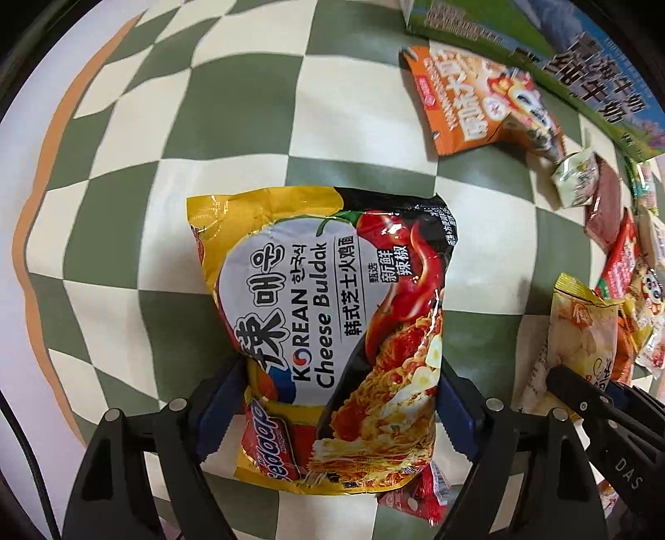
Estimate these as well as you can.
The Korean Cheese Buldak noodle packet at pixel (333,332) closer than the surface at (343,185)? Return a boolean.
true

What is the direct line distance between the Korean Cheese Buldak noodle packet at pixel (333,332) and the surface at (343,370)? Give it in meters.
Roughly 0.014 meters in a straight line.

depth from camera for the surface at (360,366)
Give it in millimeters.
The depth is 83 millimeters.

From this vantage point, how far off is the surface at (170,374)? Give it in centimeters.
Somewhere near 12.1 centimeters.

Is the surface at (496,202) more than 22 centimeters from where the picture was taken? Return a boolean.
false

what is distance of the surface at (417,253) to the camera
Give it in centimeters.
Roughly 8.4 centimeters from the viewpoint.

